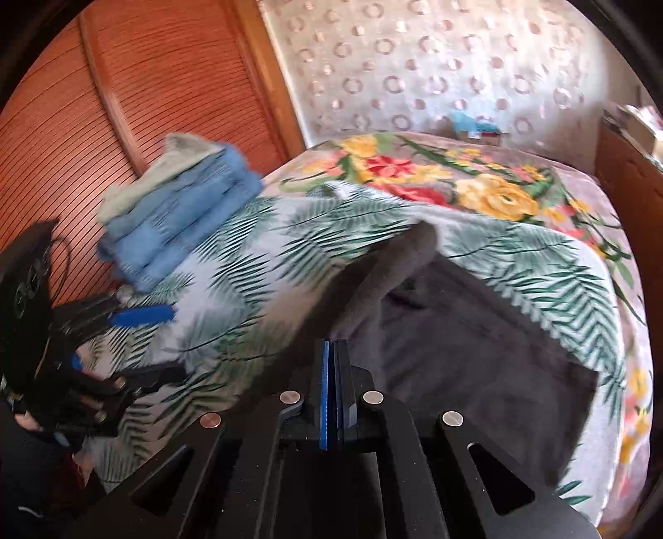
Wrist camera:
Which of pixel (385, 146) or pixel (158, 313) is the shorter distance from the camera? Answer in a sentence.
Pixel (158, 313) is nearer the lens.
What's the camera depth reading for pixel (168, 435) (cm)? No need to be exact. Tell me briefly.
Estimated at 16 centimeters.
Is pixel (436, 321) more distant from the camera than 27 centimeters? (Y/N)
N
How far away from the viewer does pixel (313, 79) sit (cm)? No need to be exact. Tell me briefly.
About 147 centimeters.
Give the depth of pixel (199, 343) relative to the camera. Report lengths in cm. No need to be exact. Tell me briefly.
About 22 centimeters.
What's the depth to pixel (143, 331) (cm)? No need to be exact. Tell me briefly.
Roughly 25 centimeters.
Tell me the distance between pixel (199, 343) and pixel (385, 146). Report lengths in cm. No need to be exact. Tell me briefly.
Just about 109 centimeters.
